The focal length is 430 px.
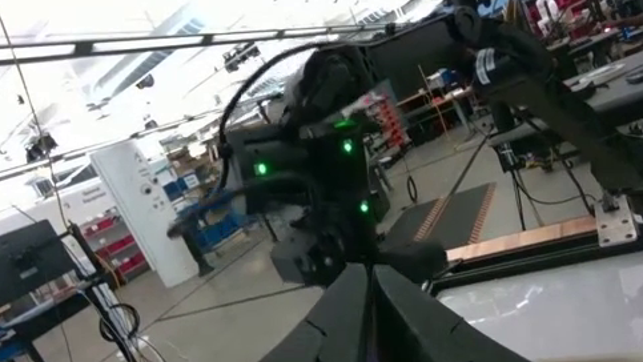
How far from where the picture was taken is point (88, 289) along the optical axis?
303.1 centimetres

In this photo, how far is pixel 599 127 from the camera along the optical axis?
1.799 ft

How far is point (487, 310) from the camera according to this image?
26.03 inches

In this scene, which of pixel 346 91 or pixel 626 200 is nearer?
pixel 346 91

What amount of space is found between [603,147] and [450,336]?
599 mm

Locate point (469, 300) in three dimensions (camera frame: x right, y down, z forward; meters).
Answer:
(0.251, 0.203, 0.715)

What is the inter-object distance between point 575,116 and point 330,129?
1.089 ft

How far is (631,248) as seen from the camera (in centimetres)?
63.1

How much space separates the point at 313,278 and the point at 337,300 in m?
0.31

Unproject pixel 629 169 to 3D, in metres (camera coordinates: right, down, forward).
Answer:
(0.414, -0.015, 0.569)

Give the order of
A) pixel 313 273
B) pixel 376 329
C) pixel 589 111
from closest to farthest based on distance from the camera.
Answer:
pixel 376 329 → pixel 313 273 → pixel 589 111

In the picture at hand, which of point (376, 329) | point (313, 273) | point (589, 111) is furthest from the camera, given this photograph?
point (589, 111)

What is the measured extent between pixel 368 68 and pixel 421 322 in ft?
1.19

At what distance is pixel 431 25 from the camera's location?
1.472 feet

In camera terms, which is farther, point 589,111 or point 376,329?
point 589,111

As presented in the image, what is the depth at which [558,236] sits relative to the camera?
741 millimetres

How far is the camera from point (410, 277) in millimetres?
379

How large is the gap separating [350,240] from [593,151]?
381 mm

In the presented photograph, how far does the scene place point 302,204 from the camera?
1.283 ft

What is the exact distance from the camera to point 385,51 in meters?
0.43

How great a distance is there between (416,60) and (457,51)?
60mm

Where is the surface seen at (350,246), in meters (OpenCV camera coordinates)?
(0.027, 0.061, 0.394)
